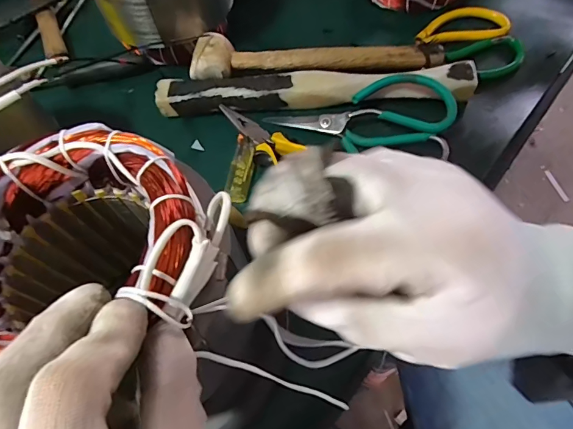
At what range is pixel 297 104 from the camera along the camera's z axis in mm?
424

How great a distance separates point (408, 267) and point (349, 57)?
1.158 ft

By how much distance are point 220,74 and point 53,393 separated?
37.8 cm

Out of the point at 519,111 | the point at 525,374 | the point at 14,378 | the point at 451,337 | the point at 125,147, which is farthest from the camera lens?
the point at 519,111

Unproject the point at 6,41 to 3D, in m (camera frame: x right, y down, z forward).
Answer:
(-0.361, -0.222, 0.523)

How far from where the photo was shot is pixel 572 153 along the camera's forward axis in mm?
1262

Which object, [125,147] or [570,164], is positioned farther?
[570,164]

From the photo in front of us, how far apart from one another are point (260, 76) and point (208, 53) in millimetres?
61

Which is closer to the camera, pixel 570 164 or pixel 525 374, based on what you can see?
pixel 525 374

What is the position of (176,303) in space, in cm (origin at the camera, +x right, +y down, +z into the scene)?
(-4.7, 3.8, 17.4)

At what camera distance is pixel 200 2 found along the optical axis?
447mm

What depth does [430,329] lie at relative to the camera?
15.1cm

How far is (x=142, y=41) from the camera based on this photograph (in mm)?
457

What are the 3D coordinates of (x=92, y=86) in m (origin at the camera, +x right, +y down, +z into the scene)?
(-0.234, -0.155, 0.493)

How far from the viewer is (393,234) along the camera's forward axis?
0.432ft

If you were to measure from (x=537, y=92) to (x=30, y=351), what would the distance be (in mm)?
490

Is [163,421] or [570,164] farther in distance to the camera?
[570,164]

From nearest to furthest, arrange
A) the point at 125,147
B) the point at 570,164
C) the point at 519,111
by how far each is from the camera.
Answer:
the point at 125,147, the point at 519,111, the point at 570,164

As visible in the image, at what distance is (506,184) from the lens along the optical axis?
1.27m

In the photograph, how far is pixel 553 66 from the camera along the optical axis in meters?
0.45

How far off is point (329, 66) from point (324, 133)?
0.08 meters

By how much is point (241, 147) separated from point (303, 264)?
0.29 meters

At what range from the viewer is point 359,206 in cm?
14.4
